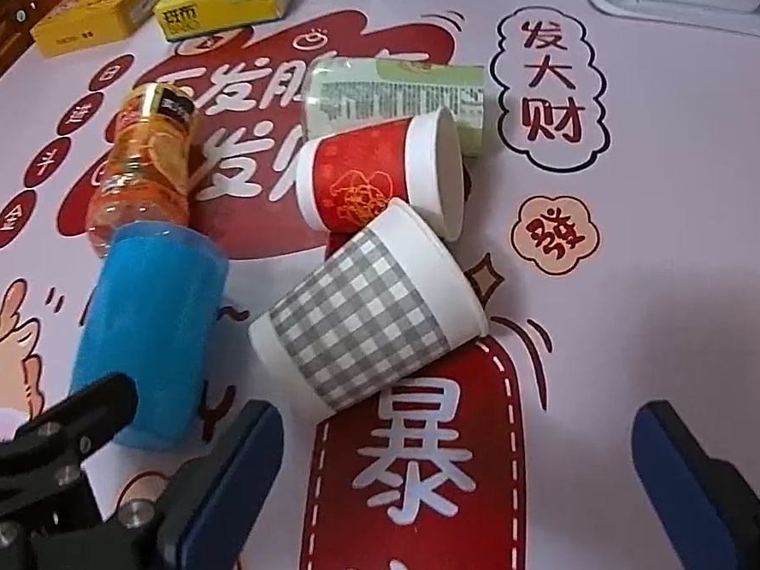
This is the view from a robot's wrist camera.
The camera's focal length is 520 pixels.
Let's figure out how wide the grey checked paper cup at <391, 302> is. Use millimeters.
57mm
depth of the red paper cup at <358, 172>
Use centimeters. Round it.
25cm
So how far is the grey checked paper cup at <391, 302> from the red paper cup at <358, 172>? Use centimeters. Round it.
8cm
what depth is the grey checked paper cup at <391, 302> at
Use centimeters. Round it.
20cm
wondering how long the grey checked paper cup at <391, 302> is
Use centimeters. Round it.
9cm
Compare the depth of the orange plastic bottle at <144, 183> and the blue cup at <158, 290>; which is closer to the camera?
The blue cup
